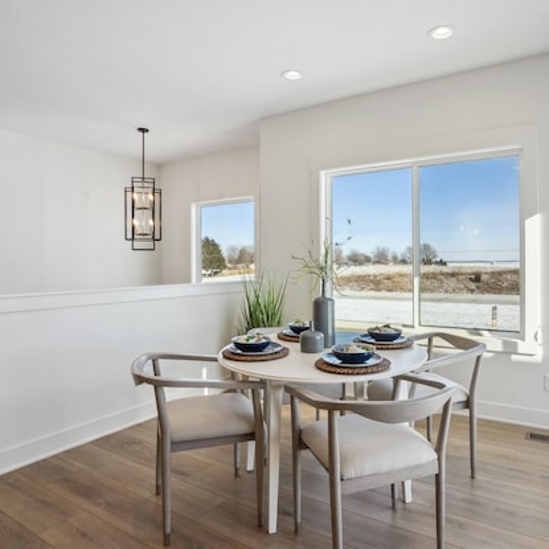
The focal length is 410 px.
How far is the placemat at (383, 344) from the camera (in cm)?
223.2
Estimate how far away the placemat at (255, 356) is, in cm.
196.8
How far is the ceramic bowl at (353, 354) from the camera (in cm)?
181.2
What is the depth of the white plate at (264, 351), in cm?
203.3
